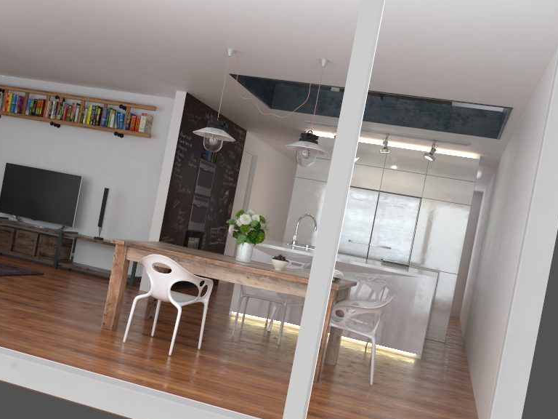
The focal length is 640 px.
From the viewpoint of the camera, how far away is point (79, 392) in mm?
3240

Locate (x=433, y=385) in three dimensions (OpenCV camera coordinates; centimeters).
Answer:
(131, 149, 544)

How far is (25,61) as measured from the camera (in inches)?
311

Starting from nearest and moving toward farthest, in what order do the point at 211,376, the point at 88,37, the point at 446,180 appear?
the point at 211,376 < the point at 88,37 < the point at 446,180

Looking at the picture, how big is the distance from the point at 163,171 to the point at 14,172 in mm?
2447

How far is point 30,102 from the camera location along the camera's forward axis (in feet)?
29.3

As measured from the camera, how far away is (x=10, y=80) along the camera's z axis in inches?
365

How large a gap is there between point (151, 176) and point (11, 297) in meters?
3.17

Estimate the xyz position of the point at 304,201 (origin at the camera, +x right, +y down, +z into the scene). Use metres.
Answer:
(0.36, -0.12, 9.04)

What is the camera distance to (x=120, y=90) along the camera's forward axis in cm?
874

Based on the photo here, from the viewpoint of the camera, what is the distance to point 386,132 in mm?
8114

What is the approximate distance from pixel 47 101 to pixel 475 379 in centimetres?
665

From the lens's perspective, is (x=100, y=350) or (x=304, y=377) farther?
(x=100, y=350)

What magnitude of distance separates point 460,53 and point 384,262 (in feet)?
10.5

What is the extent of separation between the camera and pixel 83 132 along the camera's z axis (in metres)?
8.91

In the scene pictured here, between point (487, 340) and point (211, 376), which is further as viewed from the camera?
point (487, 340)

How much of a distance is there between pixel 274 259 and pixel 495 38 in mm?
2302

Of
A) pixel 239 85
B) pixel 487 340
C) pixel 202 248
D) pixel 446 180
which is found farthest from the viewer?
pixel 202 248

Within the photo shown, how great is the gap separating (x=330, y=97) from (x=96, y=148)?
131 inches

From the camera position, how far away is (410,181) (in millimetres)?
8690

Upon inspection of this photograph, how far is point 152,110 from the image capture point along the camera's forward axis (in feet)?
28.4

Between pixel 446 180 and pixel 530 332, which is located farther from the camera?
pixel 446 180

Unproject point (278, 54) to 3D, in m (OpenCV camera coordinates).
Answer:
(0.00, -1.30, 5.47)
